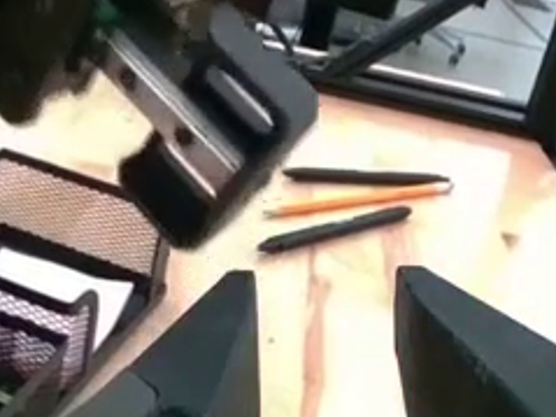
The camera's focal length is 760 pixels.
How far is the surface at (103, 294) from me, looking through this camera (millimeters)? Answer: approximately 362 millimeters
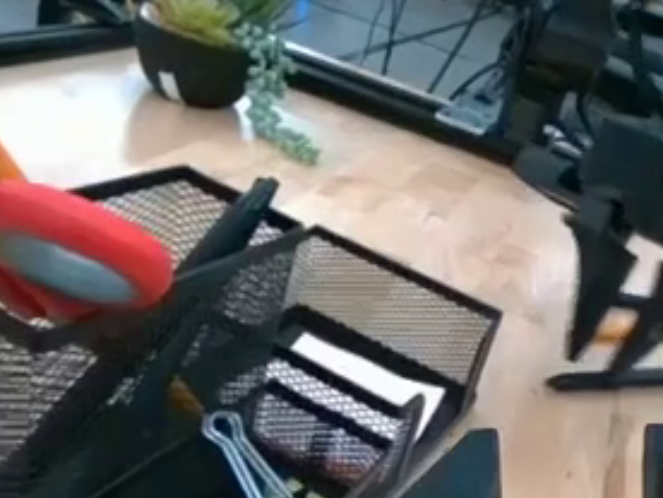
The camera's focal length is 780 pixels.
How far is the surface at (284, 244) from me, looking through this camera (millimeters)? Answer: approximately 253 millimeters
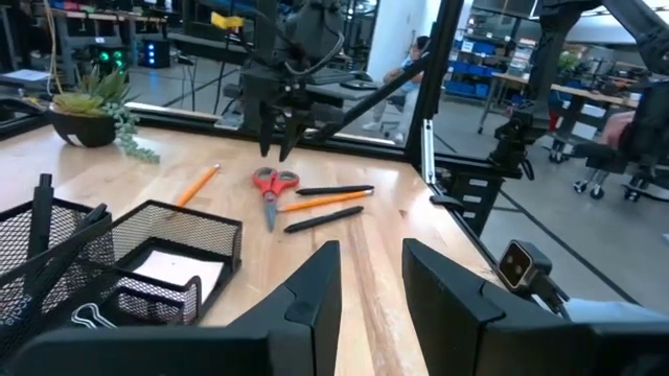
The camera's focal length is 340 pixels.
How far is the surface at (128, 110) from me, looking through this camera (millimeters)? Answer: approximately 569 millimeters
